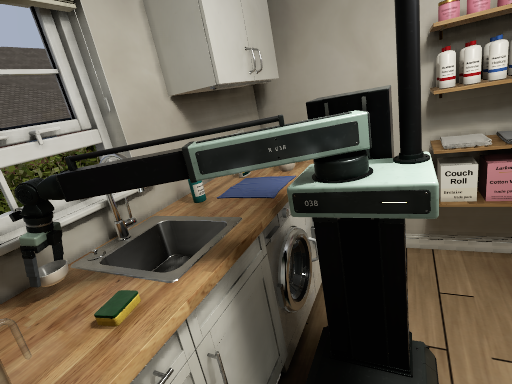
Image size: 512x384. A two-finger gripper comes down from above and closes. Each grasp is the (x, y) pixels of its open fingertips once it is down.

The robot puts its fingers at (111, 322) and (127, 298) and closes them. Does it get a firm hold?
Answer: No

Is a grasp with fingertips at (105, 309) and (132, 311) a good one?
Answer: Yes

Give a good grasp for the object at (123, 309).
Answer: [[92, 323], [123, 322]]

